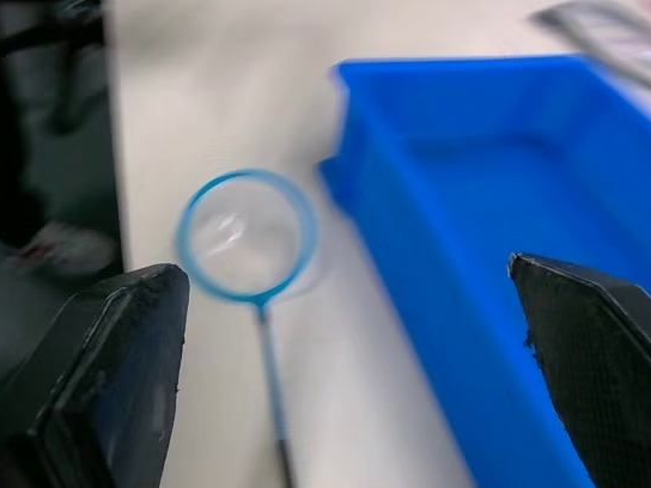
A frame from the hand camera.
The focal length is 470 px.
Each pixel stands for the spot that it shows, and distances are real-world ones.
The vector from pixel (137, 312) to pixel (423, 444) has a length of 0.188 meters.
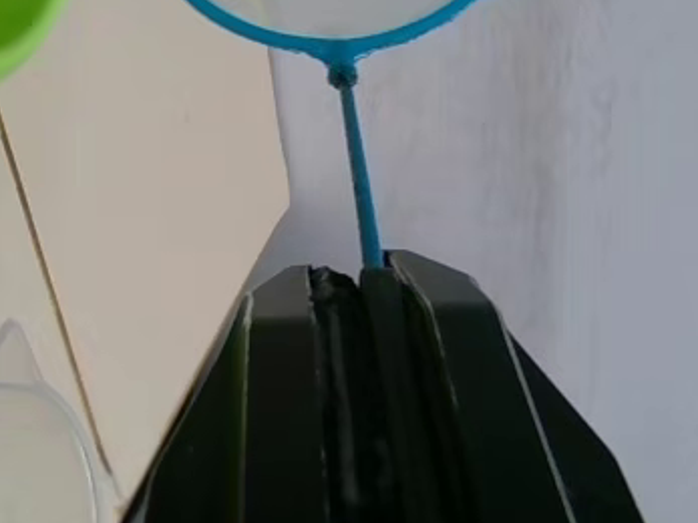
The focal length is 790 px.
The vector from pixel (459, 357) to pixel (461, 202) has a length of 0.722 meters.
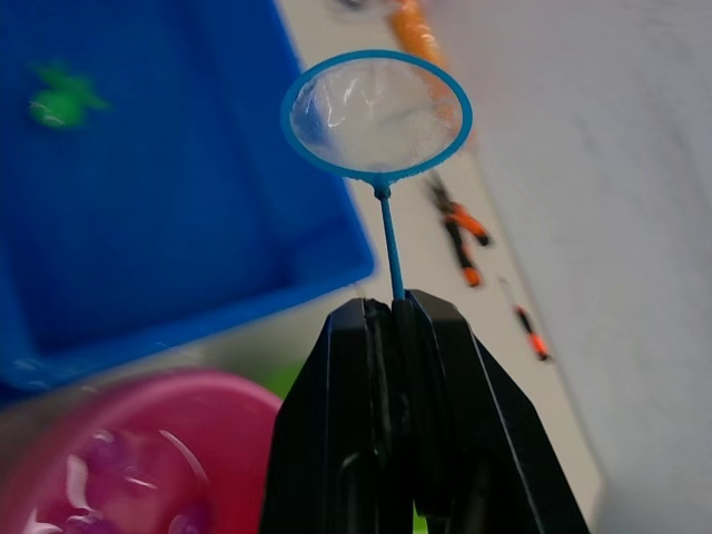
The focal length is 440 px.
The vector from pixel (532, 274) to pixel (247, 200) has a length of 0.513 meters.
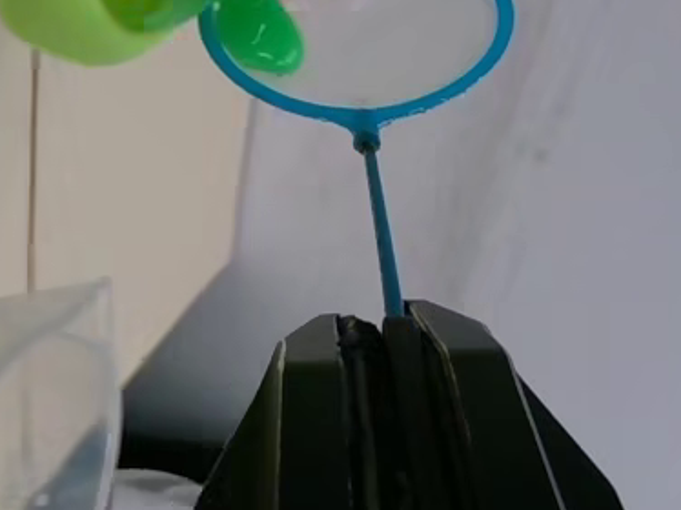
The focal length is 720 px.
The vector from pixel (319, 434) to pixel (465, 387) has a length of 0.015 meters.
